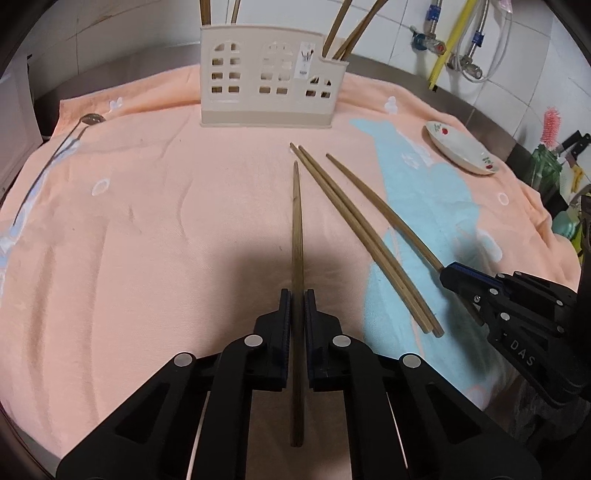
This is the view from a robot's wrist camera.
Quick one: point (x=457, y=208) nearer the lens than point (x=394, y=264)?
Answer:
no
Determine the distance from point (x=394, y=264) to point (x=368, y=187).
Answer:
93 mm
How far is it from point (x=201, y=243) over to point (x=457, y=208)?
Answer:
295 mm
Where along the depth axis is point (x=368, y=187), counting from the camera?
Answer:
223 mm
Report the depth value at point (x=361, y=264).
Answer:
166 mm
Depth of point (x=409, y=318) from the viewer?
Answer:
143 mm
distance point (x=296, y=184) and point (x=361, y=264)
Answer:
96 mm
